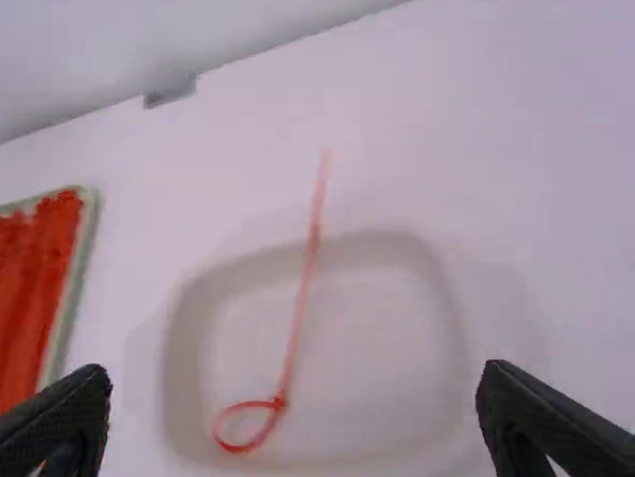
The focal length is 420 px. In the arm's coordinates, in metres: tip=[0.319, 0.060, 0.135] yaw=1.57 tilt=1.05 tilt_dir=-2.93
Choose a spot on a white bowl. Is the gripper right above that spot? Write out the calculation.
White bowl: at (421, 293)
Going straight down, the gripper lands at: (400, 447)
Error right in the image: about 0.024 m
Error up in the image: about 0.085 m
Image right, in the arm's axes = (cos(yaw), sin(yaw)) = (cos(1.57), sin(1.57)) = (0.001, 1.000)
Image up, in the arm's axes = (-sin(yaw), cos(yaw)) = (-1.000, 0.001)
Move = error right * image right + error up * image up = 0.024 * (0.001, 1.000) + 0.085 * (-1.000, 0.001) = (-0.085, 0.024) m
Target = tip + move = (0.319, 0.060) + (-0.085, 0.024) = (0.234, 0.084) m
Distance to move = sqrt((-0.085)^2 + 0.024^2) = 0.088 m
Lined up (within 0.02 m)? 0.088 >= 0.02, so no
